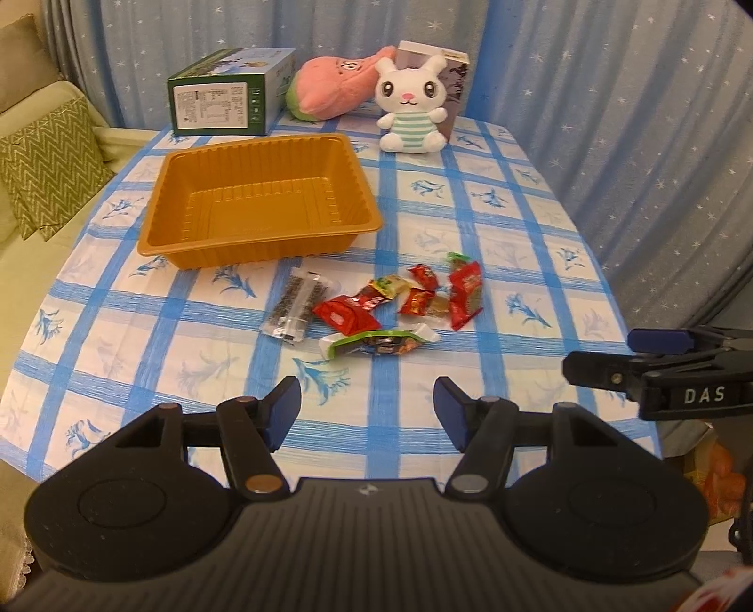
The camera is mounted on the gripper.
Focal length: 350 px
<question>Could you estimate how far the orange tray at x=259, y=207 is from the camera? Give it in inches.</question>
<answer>18.1 in or so.</answer>
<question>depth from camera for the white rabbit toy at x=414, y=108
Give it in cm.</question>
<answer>53.3 cm from the camera.</answer>
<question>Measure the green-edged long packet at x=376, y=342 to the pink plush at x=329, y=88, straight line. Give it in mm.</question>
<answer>My estimate is 500 mm.</answer>
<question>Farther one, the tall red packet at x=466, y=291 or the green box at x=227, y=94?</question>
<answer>The more distant is the green box.</answer>
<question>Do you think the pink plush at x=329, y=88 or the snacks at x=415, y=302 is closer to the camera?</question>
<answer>The snacks is nearer the lens.</answer>
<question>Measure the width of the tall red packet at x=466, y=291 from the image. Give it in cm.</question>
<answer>Something like 3.5 cm.</answer>
